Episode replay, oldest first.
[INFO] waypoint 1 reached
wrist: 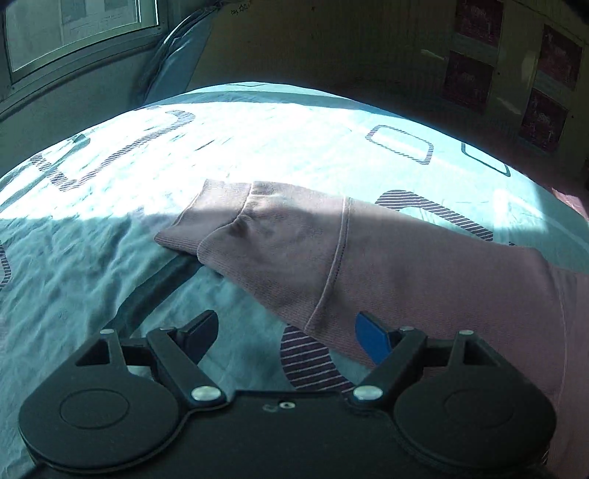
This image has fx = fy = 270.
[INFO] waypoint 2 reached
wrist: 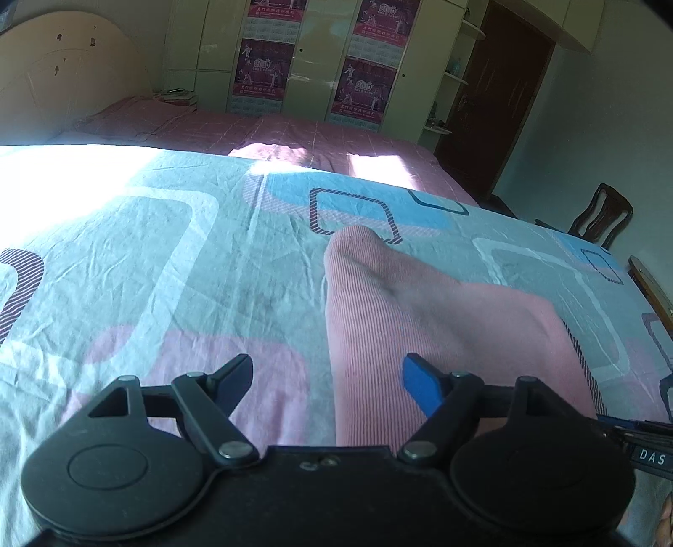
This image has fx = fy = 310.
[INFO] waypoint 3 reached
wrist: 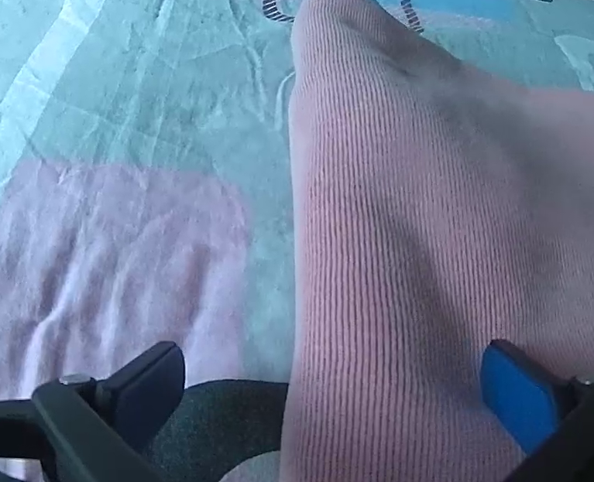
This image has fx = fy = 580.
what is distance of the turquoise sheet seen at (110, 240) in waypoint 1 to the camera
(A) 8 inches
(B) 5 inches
(A) 8 inches
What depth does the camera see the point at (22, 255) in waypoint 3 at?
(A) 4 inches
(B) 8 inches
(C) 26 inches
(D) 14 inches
(B) 8 inches
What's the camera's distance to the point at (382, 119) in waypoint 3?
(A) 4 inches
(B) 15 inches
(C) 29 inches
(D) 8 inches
(D) 8 inches
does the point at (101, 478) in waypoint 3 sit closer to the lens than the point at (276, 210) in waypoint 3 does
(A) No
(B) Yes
(B) Yes
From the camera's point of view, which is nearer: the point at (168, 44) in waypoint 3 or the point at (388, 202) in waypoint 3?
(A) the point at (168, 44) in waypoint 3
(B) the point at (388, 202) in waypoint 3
(B) the point at (388, 202) in waypoint 3
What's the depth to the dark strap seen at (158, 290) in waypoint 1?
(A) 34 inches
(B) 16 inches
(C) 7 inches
(C) 7 inches
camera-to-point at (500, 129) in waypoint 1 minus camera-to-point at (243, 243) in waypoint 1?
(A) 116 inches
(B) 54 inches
(B) 54 inches
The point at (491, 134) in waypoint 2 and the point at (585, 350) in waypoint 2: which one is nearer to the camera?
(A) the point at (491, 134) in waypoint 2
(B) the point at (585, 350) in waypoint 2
(B) the point at (585, 350) in waypoint 2
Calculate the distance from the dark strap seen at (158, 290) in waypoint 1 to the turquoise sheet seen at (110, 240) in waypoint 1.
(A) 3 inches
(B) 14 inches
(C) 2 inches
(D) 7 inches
(A) 3 inches
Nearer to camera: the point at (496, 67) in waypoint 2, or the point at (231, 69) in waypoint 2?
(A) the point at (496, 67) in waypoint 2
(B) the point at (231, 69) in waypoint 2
(B) the point at (231, 69) in waypoint 2
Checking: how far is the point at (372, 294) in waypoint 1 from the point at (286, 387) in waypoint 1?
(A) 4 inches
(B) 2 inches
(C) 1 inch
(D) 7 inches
(A) 4 inches
